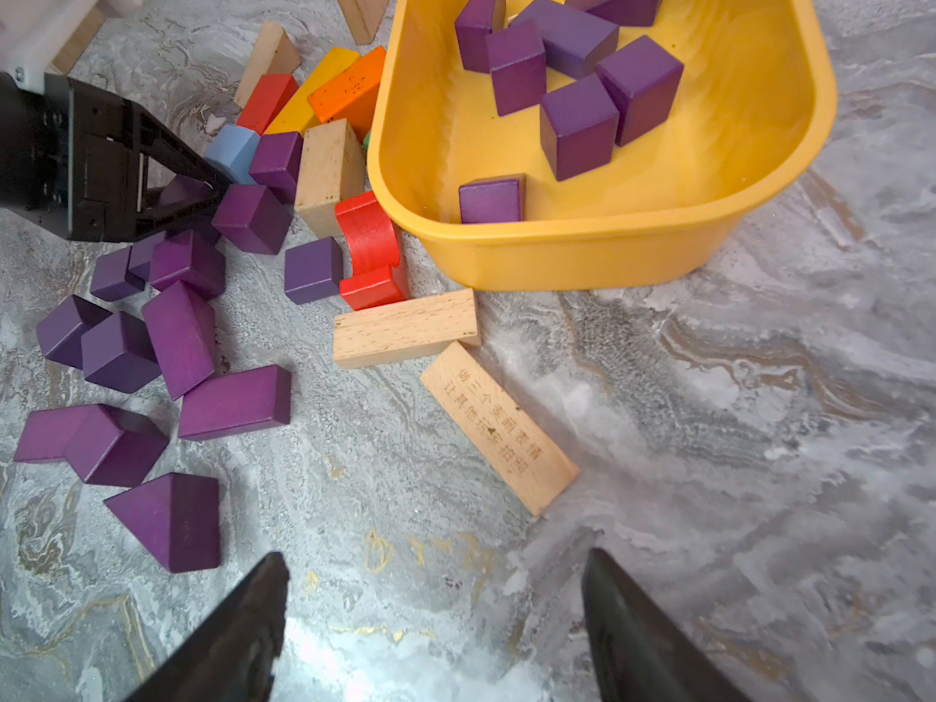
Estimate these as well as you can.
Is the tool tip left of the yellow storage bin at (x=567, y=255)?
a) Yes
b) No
a)

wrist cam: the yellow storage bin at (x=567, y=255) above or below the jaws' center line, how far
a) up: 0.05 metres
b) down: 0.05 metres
a)

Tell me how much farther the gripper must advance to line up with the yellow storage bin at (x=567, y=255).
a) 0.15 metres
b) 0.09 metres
b)

